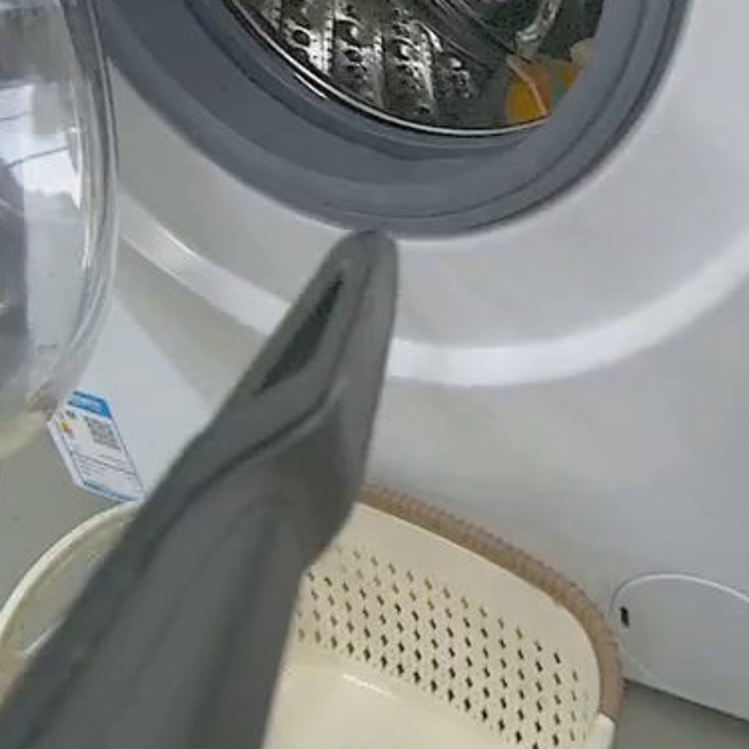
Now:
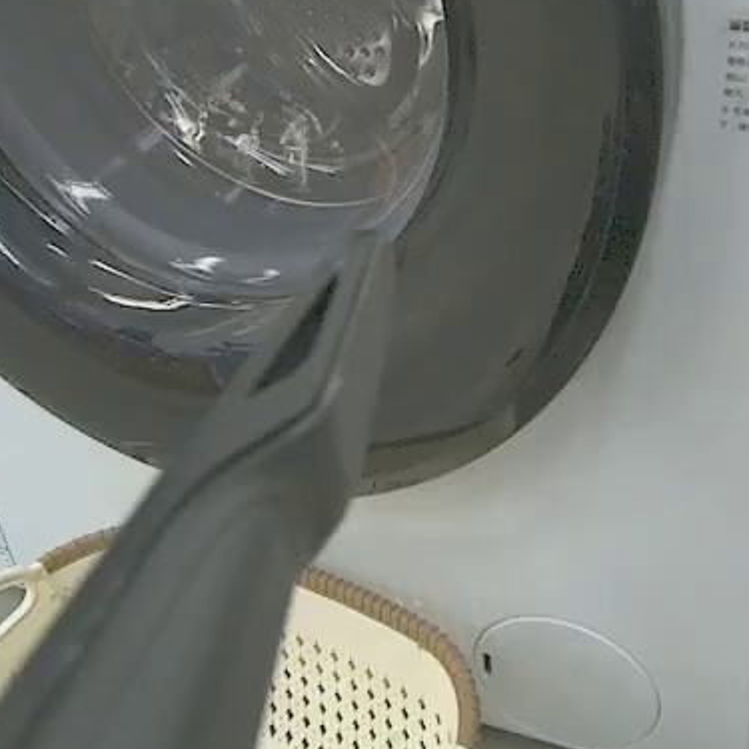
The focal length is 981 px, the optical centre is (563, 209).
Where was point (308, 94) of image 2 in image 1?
[427, 10]
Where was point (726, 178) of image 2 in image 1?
out of view
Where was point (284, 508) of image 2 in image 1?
on the gripper
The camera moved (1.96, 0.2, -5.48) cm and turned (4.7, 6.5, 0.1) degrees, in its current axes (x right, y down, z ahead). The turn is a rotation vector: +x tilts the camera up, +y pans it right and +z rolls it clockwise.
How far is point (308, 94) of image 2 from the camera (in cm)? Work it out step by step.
In image 1: (427, 10)
Lens distortion: small
With the camera's turn undone = (427, 10) rotated by (-4.7, -6.5, -0.1) degrees = (314, 90)
Disparity in x = 314 - 308 = 6 px, too small to triangulate
Estimated depth ≈ 48.9 cm
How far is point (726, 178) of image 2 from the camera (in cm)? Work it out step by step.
In image 1: out of view, so can't triangulate
Estimated depth ≈ 40.1 cm
